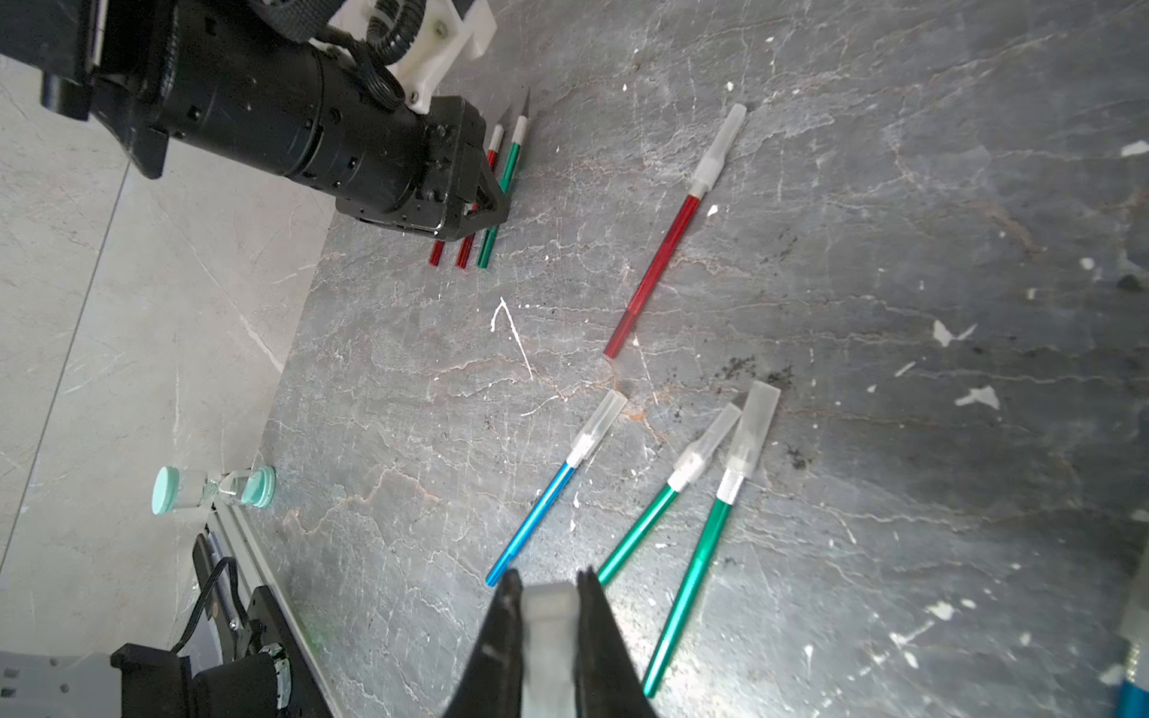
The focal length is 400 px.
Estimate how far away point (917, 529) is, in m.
0.15
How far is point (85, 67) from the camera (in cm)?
12.2
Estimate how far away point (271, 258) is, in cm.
54.5
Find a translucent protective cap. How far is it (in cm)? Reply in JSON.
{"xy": [760, 407], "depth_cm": 18.1}
